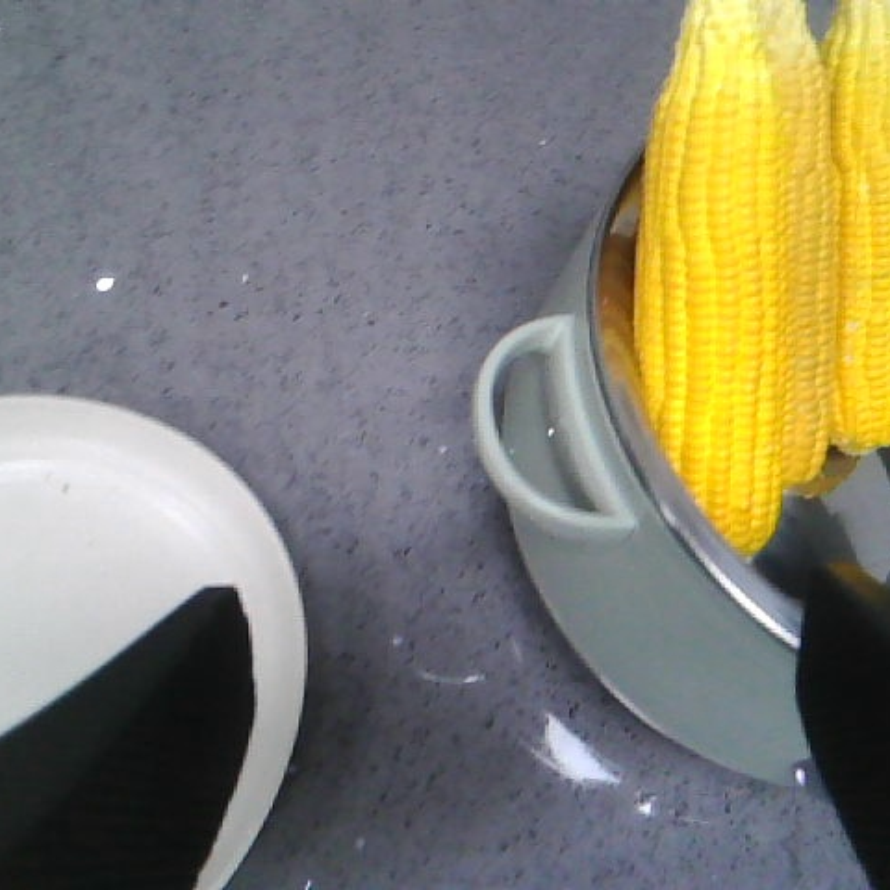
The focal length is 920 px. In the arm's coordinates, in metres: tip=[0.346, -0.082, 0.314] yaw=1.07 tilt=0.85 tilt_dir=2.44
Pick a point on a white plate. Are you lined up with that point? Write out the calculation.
White plate: pixel (86, 501)
Going straight down, the gripper lands at: (361, 776)
Offset right in the image ≈ -0.107 m
Offset up in the image ≈ 0.092 m
Image right, in the arm's axes = (cos(yaw), sin(yaw)) = (cos(1.07), sin(1.07)) = (0.480, 0.877)
Image up, in the arm's axes = (-sin(yaw), cos(yaw)) = (-0.877, 0.480)
Move = offset right * image right + offset up * image up = -0.107 * (0.480, 0.877) + 0.092 * (-0.877, 0.480) = (-0.132, -0.050) m
New position = tip + move = (0.346, -0.082) + (-0.132, -0.050) = (0.214, -0.132) m
Length of the move = sqrt((-0.132)^2 + (-0.050)^2) = 0.141 m
Lined up (within 0.02 m)? 0.141 >= 0.02, so no
